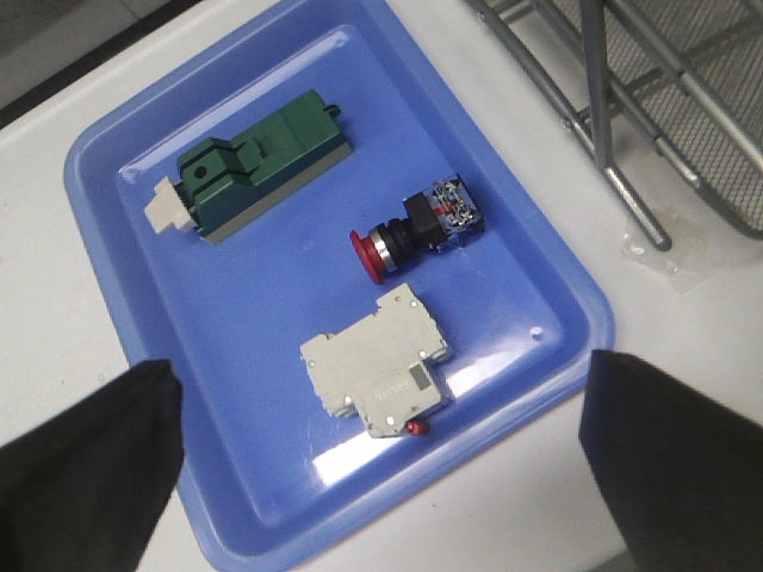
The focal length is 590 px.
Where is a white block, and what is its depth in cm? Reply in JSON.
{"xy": [383, 375], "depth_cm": 31.1}
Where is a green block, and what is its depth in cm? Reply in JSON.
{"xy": [256, 162], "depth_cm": 37.1}
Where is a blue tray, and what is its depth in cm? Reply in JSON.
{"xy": [107, 167], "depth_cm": 42.3}
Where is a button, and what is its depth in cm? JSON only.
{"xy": [414, 230], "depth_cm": 34.0}
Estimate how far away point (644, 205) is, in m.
0.33
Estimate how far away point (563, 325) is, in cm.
32.5
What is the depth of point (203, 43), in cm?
44.4
